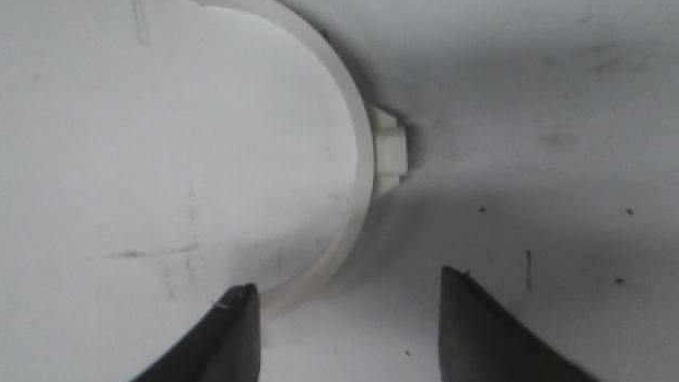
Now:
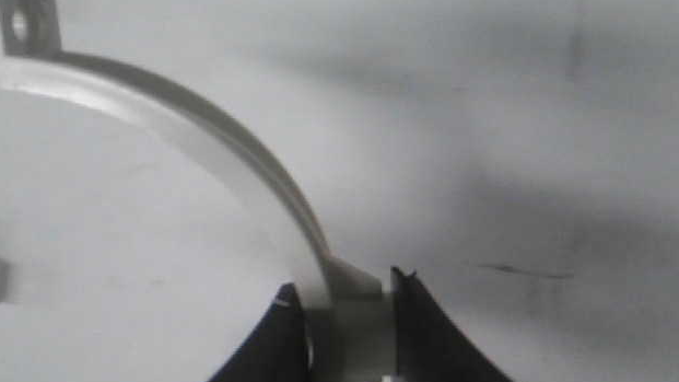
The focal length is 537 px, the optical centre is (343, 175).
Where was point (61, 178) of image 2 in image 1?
out of view
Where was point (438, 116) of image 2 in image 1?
[17, 113]
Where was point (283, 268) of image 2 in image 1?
out of view
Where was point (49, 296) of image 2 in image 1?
out of view
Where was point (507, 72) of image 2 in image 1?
[68, 56]
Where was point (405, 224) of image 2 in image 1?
[18, 232]
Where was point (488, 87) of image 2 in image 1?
[54, 74]
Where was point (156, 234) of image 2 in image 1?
out of view
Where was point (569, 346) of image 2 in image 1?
hidden
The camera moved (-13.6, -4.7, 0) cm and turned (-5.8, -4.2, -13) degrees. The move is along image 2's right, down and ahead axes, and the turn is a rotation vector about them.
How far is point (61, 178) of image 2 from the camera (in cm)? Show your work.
In image 1: out of view, so can't triangulate
Estimated depth ≈ 23.1 cm
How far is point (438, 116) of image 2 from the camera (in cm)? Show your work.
In image 1: (17, 113)
Lens distortion: small
Without the rotation = (17, 113) rotated by (5.8, 4.2, 13) degrees = (89, -6)
Parallax in x = 89 − 438 = -349 px
Pixels from centre = 89 − 343 = -254 px
Depth = (focal length × move right − pixels from centre × move ahead) / parallax = (537 × (-13.6) − (-254) × 0) / (-349) = (-7303.2 − 0) / (-349) = -7303.2 / (-349) = 20.9 cm
